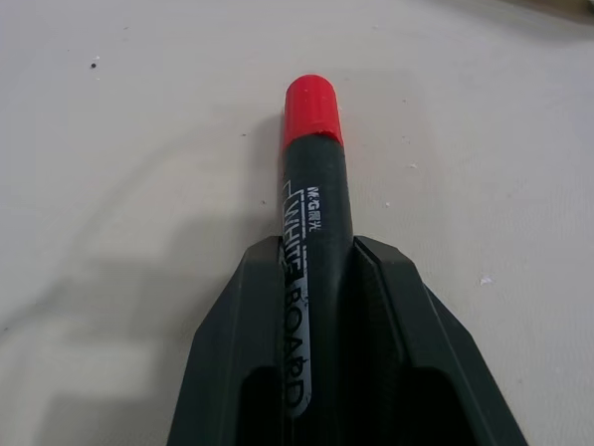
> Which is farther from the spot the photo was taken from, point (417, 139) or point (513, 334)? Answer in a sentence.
Of point (417, 139) and point (513, 334), the one farther from the camera is point (417, 139).
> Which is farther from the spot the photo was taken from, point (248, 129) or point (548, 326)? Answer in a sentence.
Of point (248, 129) and point (548, 326), the one farther from the camera is point (248, 129).
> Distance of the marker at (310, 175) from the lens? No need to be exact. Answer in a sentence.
The marker at (310, 175) lies at roughly 0.10 metres from the camera.
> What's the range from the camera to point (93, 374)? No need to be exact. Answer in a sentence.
Point (93, 374) appears at a camera distance of 0.09 metres.
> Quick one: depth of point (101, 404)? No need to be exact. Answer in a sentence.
The depth of point (101, 404) is 0.09 metres.
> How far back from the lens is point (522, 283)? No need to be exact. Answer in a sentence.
Seen from the camera, point (522, 283) lies at a depth of 0.10 metres.
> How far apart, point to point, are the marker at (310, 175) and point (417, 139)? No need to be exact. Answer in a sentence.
Between the marker at (310, 175) and point (417, 139), the distance is 0.05 metres.
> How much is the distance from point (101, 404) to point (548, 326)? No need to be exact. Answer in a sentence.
The segment joining point (101, 404) and point (548, 326) has a length of 0.10 metres.
